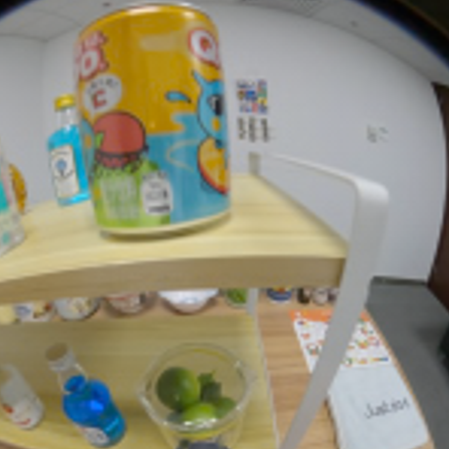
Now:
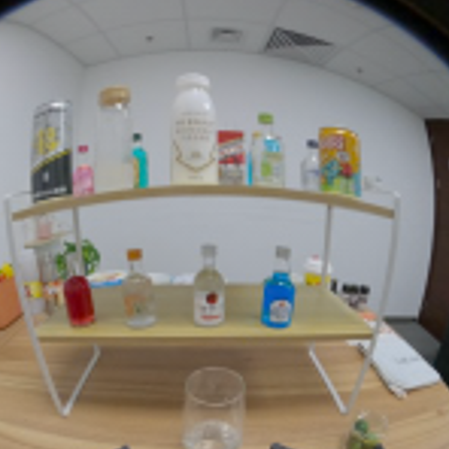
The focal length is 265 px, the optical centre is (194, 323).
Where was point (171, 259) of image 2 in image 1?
hidden
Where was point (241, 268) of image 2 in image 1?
hidden
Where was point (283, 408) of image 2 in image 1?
out of view
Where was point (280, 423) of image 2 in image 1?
out of view
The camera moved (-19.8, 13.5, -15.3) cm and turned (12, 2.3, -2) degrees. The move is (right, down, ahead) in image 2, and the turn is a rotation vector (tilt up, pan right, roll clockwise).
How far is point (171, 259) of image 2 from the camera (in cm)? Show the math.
Match in image 1: hidden, so can't triangulate
Depth by eye ≈ 210.3 cm
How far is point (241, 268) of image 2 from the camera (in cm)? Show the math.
Match in image 1: hidden, so can't triangulate
Depth by eye ≈ 212.2 cm
